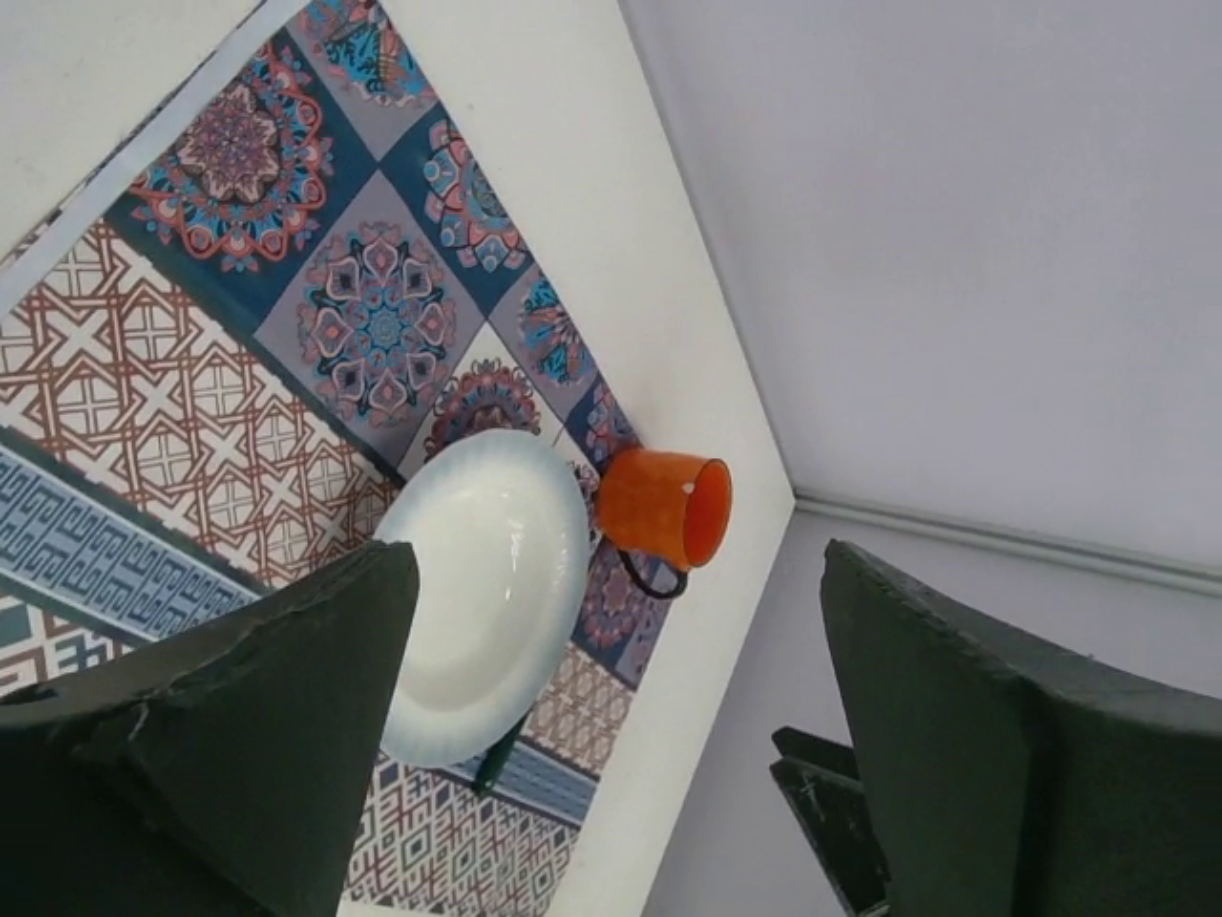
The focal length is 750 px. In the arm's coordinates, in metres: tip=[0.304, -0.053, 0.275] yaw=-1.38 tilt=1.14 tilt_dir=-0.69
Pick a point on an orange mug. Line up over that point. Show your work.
Orange mug: pixel (663, 501)
Spot straight below the gripper: (35, 423)
Gap right in the image ~ 0.375 m
Gap up in the image ~ -0.119 m
Image right, in the arm's axes = (cos(yaw), sin(yaw)) = (cos(-1.38), sin(-1.38)) = (0.190, -0.982)
Image up, in the arm's axes = (-sin(yaw), cos(yaw)) = (0.982, 0.190)
Move = gap right * image right + gap up * image up = 0.375 * (0.190, -0.982) + (-0.119) * (0.982, 0.190) = (-0.046, -0.391) m
New position = tip + move = (0.304, -0.053) + (-0.046, -0.391) = (0.258, -0.444) m
Length of the move = sqrt((-0.046)**2 + (-0.391)**2) = 0.394 m
Already lined up (within 0.02 m)? 0.394 >= 0.02, so no
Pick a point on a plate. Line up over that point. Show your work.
Plate: pixel (493, 524)
Spot straight below the gripper: (35, 423)
Gap right in the image ~ 0.239 m
Gap up in the image ~ -0.108 m
Image right, in the arm's axes = (cos(yaw), sin(yaw)) = (cos(-1.38), sin(-1.38)) = (0.190, -0.982)
Image up, in the arm's axes = (-sin(yaw), cos(yaw)) = (0.982, 0.190)
Move = gap right * image right + gap up * image up = 0.239 * (0.190, -0.982) + (-0.108) * (0.982, 0.190) = (-0.061, -0.255) m
New position = tip + move = (0.304, -0.053) + (-0.061, -0.255) = (0.243, -0.308) m
Length of the move = sqrt((-0.061)**2 + (-0.255)**2) = 0.262 m
Already lined up (within 0.02 m)? 0.262 >= 0.02, so no
